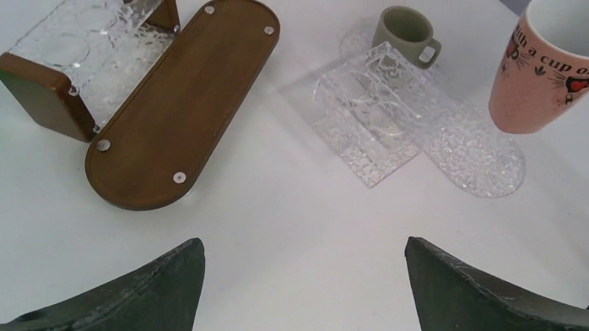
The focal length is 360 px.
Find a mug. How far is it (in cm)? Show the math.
Location: (575, 37)
Edges: (518, 22), (585, 94)
Apparent size = √((585 − 518)² + (94 − 22)²) = 98 px
Physical size ≈ 6.6 cm
Distance from the camera = focal length × physical size / apparent size = 360 × 6.6 / 98 = 24.2 cm
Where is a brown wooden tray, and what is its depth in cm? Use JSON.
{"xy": [152, 147], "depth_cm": 34.1}
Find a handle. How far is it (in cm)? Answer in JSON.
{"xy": [433, 44], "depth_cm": 43.5}
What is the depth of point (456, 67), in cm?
49.7
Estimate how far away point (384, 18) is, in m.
0.434
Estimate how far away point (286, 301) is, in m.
0.323
